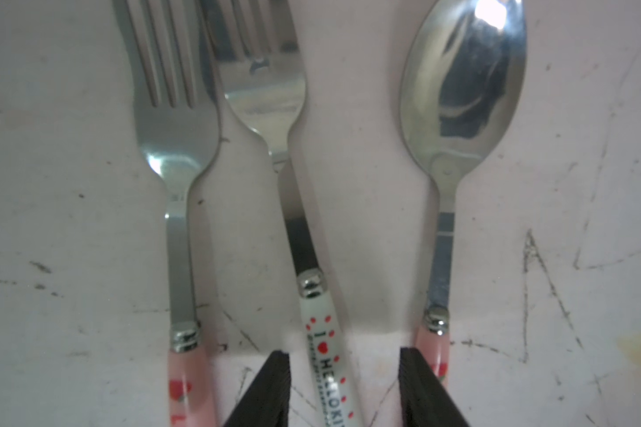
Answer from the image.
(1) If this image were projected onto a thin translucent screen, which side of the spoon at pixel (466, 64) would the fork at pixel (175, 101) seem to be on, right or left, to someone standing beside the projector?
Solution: Left.
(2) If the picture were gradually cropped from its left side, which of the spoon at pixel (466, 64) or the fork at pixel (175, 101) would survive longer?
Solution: The spoon.
